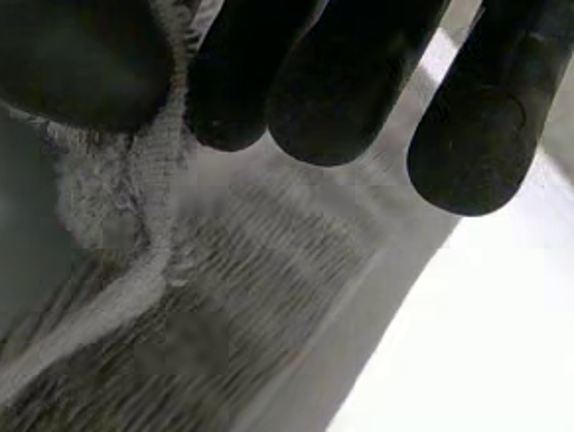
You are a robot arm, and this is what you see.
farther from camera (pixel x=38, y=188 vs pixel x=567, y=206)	Pixel x=567, y=206
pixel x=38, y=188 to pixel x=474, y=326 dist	0.226 m
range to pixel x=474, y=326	0.397 m
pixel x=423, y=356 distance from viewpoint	0.362 m
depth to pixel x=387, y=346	0.351 m
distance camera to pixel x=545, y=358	0.419 m
